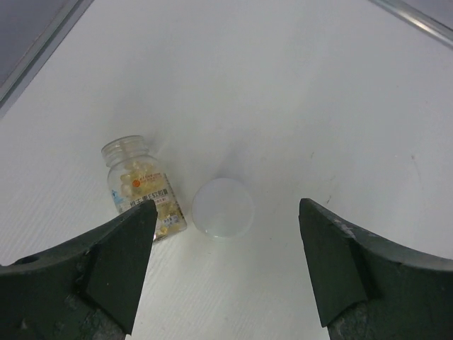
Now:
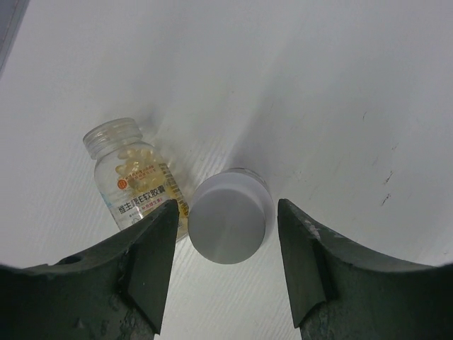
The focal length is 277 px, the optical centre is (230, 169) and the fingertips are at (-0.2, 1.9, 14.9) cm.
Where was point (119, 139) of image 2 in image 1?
[131, 152]
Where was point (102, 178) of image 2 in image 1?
[113, 182]
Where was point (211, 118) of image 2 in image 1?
[202, 144]
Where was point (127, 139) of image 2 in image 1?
[137, 151]
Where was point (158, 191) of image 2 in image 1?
[163, 193]
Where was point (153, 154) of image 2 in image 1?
[156, 166]
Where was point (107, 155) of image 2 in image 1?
[119, 163]
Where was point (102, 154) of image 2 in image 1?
[116, 162]
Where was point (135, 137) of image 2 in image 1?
[143, 150]
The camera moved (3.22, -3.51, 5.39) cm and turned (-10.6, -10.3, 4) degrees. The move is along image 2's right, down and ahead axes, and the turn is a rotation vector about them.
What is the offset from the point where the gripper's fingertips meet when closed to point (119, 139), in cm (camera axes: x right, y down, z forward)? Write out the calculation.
In image 1: (131, 152)
Lens distortion: small
With the camera's turn undone = (131, 152) rotated by (10.6, 10.3, -4) degrees = (180, 107)
Shift in x = 180 - 119 = 61 px
Pixels from centre = 180 - 230 = -50 px
Depth = (focal length * move right - pixels from centre * move ahead) / shift = (277 * 3.22 - (-50) * 5.39) / 61 = (891.94 - (-269.5)) / 61 = 1161.44 / 61 = 19.0 cm
Right of the camera = (x - centre x) * depth / focal length = (119 - 230) * 19.0 / 277 = -7.6 cm
Down from the camera = (y - centre y) * depth / focal length = (139 - 169) * 19.0 / 277 = -2.1 cm
From the fingertips = (right, down, depth) - fingertips = (-7.6, -2.1, 19.0) - (-0.2, 1.9, 14.9) = (-7.4, -4.0, 4.1) cm
Between the fingers? no
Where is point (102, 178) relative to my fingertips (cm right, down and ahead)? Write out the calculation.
In image 1: (113, 182)
Lens distortion: small
With the camera's turn undone = (113, 182) rotated by (10.6, 10.3, -4) degrees = (167, 137)
Shift in x = 167 - 102 = 65 px
Pixels from centre = 167 - 230 = -63 px
Depth = (focal length * move right - pixels from centre * move ahead) / shift = (277 * 3.22 - (-63) * 5.39) / 65 = (891.94 - (-339.57)) / 65 = 1231.51 / 65 = 18.9 cm
Right of the camera = (x - centre x) * depth / focal length = (102 - 230) * 18.9 / 277 = -8.7 cm
Down from the camera = (y - centre y) * depth / focal length = (178 - 169) * 18.9 / 277 = 0.6 cm
From the fingertips = (right, down, depth) - fingertips = (-8.7, 0.6, 18.9) - (-0.2, 1.9, 14.9) = (-8.5, -1.3, 4.0) cm
Between the fingers? no
